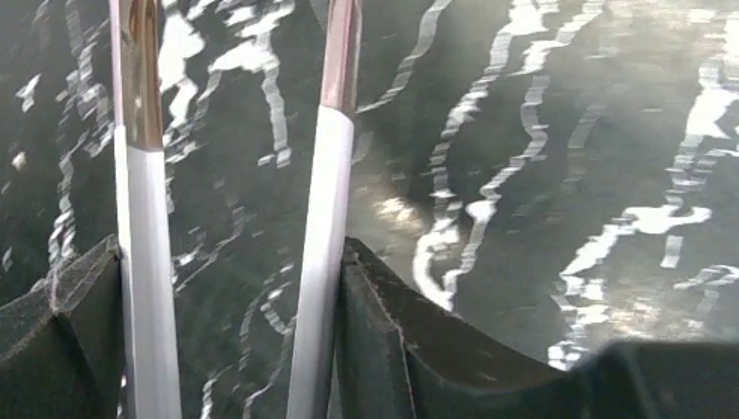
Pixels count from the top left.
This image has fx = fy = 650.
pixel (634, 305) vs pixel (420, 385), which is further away pixel (634, 305)
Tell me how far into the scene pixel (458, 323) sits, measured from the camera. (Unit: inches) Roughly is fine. Maybe 4 inches.
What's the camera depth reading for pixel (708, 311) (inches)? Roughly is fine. Close to 10 inches.
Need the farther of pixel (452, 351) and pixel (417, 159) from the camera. Pixel (417, 159) is deeper.
